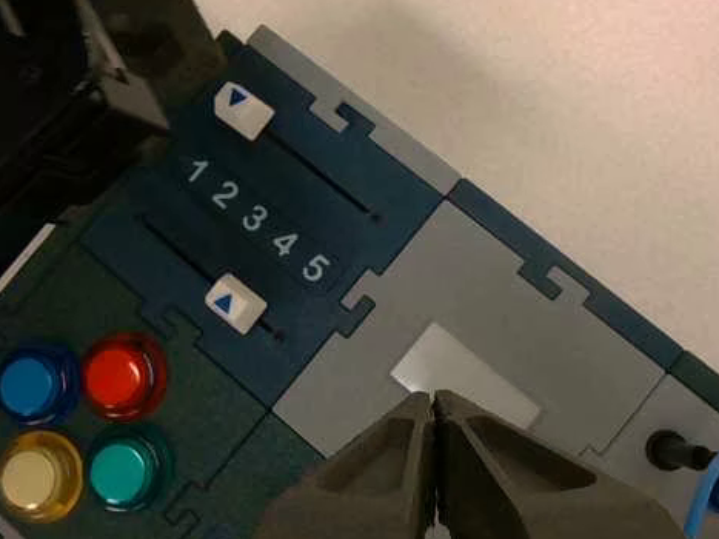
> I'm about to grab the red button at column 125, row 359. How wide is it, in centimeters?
2.8 cm
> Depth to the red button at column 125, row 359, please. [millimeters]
232 mm
